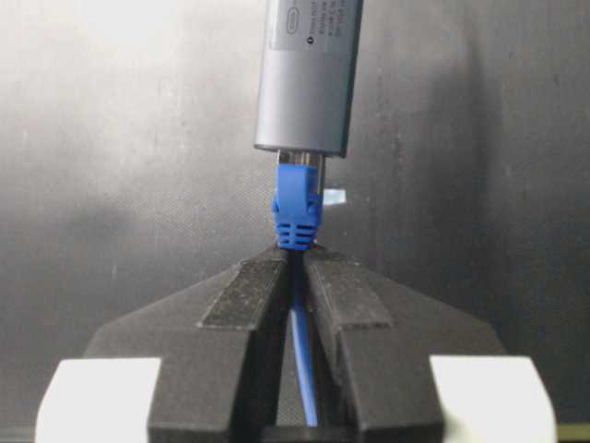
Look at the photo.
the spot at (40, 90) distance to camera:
25.5cm.
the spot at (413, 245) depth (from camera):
21.8cm.
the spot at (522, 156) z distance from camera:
22.4cm.
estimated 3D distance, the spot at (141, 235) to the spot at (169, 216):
1.3cm.
